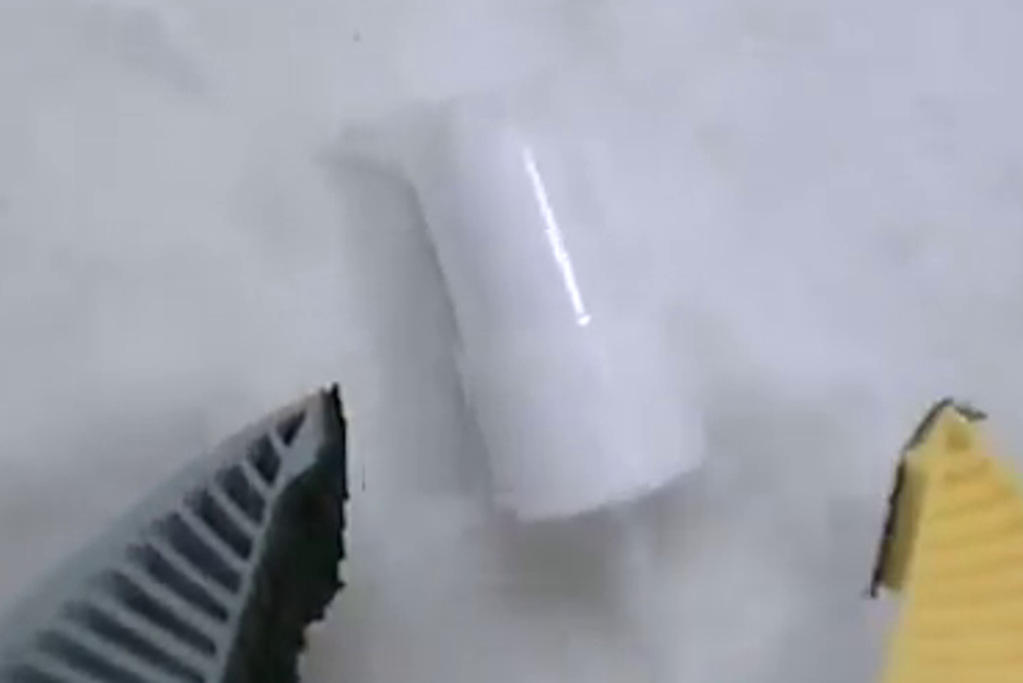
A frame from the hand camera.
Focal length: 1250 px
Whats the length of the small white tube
~4.6 cm

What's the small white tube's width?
~2.0 cm

